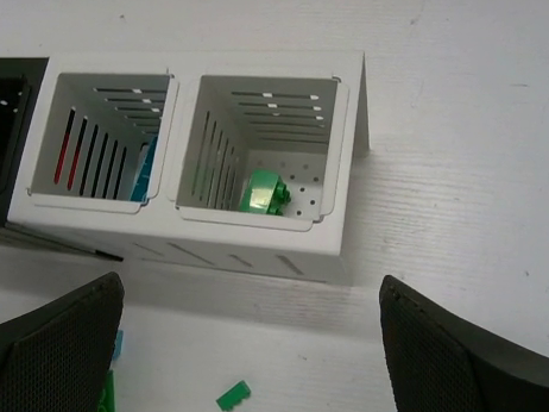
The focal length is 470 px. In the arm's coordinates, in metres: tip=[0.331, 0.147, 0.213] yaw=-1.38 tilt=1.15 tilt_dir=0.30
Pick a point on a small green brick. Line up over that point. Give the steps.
Small green brick: pixel (238, 393)
Where the gripper would land: (325, 322)
Error right in the picture ≈ -0.064 m
Error up in the picture ≈ -0.050 m
Picture right, in the arm's axes = (cos(yaw), sin(yaw)) = (cos(-1.38), sin(-1.38)) = (0.190, -0.982)
Picture up, in the arm's axes = (-sin(yaw), cos(yaw)) = (0.982, 0.190)
Move = error right × picture right + error up × picture up = -0.064 × (0.190, -0.982) + (-0.050) × (0.982, 0.190) = (-0.061, 0.053) m
New position = tip + move = (0.331, 0.147) + (-0.061, 0.053) = (0.270, 0.200) m
Length of the move = √((-0.061)² + 0.053²) = 0.081 m
Lined up to begin with (within 0.02 m)? 0.081 ≥ 0.02, so no
